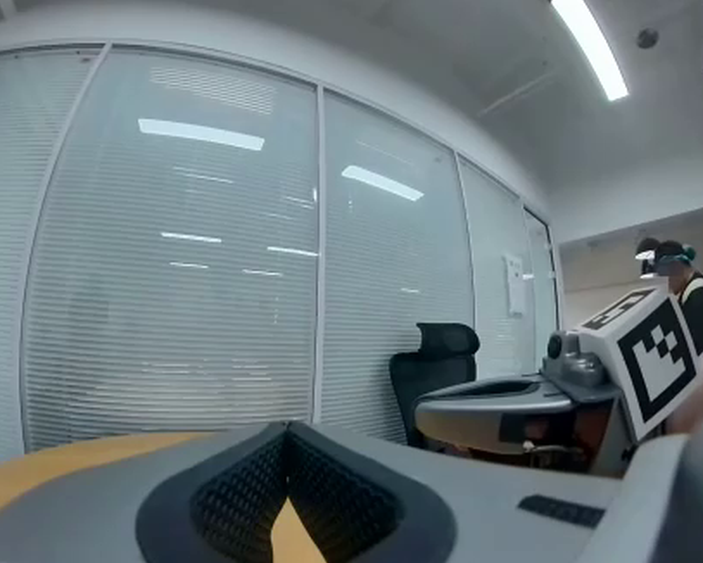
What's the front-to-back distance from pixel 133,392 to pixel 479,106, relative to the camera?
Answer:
1.755 meters
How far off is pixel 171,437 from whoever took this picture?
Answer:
0.593 meters
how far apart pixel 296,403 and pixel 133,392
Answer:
0.574 meters
